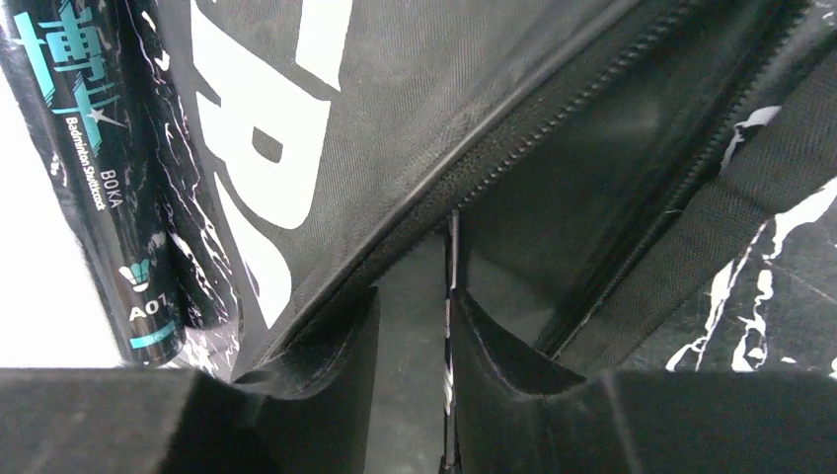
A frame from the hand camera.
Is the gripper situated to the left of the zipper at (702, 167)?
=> yes
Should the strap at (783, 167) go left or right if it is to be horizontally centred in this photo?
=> left
